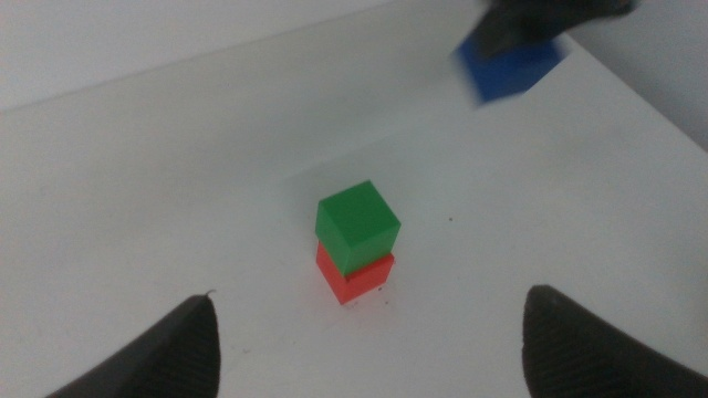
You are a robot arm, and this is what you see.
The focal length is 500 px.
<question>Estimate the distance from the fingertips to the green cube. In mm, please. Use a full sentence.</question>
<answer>The gap between the jaw tips and the green cube is about 271 millimeters.</answer>
